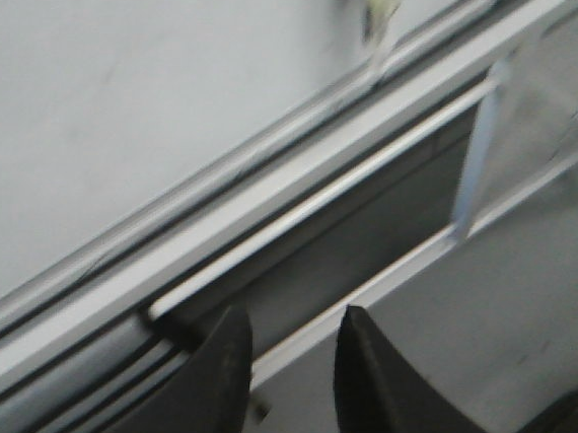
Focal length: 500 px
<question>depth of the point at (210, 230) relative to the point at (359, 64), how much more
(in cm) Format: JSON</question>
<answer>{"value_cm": 4.2}</answer>
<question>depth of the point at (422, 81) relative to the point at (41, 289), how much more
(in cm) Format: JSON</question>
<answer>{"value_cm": 5.2}</answer>
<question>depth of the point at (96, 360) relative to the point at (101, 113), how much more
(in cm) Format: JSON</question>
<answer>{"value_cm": 16.1}</answer>
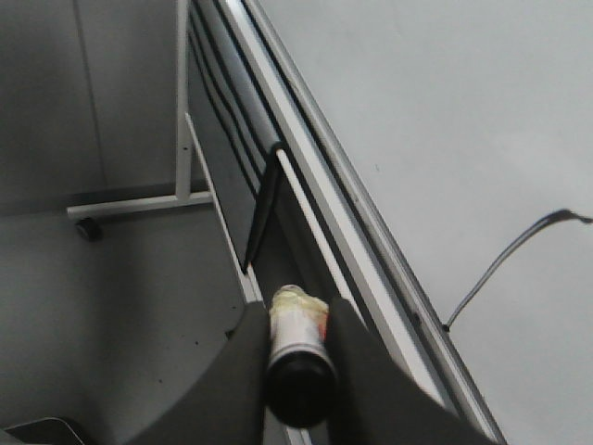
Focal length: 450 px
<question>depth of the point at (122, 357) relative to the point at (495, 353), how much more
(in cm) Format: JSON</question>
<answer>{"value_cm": 76.4}</answer>
